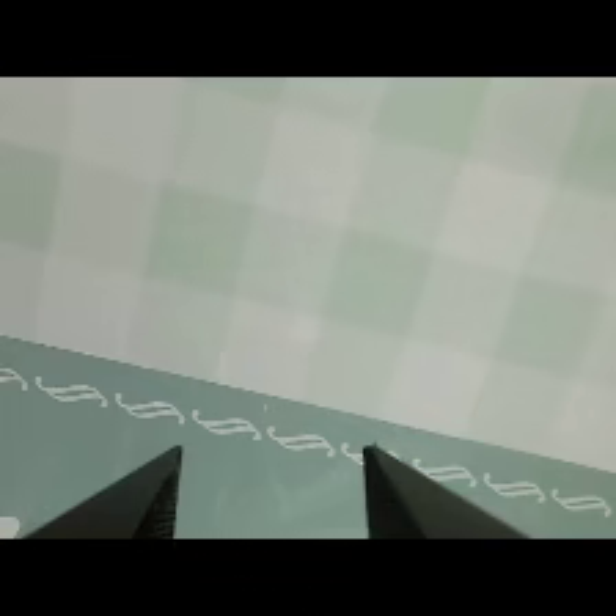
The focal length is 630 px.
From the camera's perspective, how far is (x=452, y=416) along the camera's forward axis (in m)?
0.29

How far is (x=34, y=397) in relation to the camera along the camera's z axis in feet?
0.93

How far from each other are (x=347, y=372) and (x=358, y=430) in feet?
0.10

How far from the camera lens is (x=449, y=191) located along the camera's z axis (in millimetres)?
266

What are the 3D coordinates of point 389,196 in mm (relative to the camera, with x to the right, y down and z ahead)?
(51, -62, 266)

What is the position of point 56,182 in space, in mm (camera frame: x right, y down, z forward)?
(-86, -66, 259)

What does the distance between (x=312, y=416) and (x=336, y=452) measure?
0.071ft

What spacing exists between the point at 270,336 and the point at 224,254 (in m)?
0.04

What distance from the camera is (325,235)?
0.27 m

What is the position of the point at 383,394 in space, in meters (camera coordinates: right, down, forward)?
(0.054, 0.024, 0.290)

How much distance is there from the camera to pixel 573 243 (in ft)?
0.90

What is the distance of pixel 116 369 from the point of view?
11.13 inches

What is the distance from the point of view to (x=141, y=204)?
0.26m

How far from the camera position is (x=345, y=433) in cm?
29.4

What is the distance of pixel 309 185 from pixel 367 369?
0.282ft

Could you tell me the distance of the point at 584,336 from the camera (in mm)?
284

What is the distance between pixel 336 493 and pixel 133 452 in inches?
3.87

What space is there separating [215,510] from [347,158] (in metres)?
0.17
